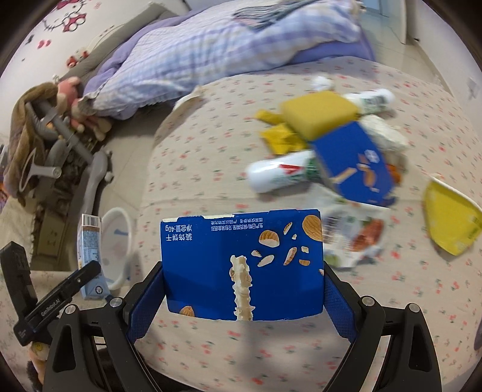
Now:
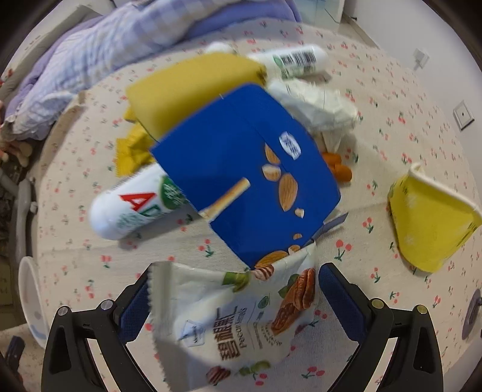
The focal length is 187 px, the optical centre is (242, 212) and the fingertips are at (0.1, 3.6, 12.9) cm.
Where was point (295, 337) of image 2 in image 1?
[359, 262]
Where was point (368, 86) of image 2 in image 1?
[421, 121]
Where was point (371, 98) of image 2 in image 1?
[421, 131]
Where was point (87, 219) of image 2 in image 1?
[226, 179]
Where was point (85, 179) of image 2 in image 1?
[221, 153]
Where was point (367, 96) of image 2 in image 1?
[418, 130]
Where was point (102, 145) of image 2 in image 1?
[237, 132]
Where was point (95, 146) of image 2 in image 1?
[229, 132]
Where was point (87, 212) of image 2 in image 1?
[225, 175]
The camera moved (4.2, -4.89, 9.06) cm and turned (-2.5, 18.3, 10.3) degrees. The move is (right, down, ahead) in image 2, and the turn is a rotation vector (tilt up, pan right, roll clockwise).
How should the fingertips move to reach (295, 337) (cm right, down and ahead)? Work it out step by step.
In image 1: (359, 262)
Lens distortion: too large to triangulate
Estimated depth ≈ 10.0 cm
Right of the camera ≈ 3.5 cm
Down from the camera ≈ 8.3 cm
From the fingertips = (right, down, depth) − fingertips = (3.5, 8.3, 10.0) − (0.1, 3.6, 12.9) = (3.4, 4.7, -2.9) cm
Between the fingers? no
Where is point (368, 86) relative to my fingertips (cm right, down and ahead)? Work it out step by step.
In image 1: (421, 121)
Lens distortion: too large to triangulate
Estimated depth ≈ 14.9 cm
Right of the camera ≈ 15.5 cm
Down from the camera ≈ -15.4 cm
From the fingertips = (right, down, depth) − fingertips = (15.5, -15.4, 14.9) − (0.1, 3.6, 12.9) = (15.4, -19.0, 2.0) cm
Between the fingers? no
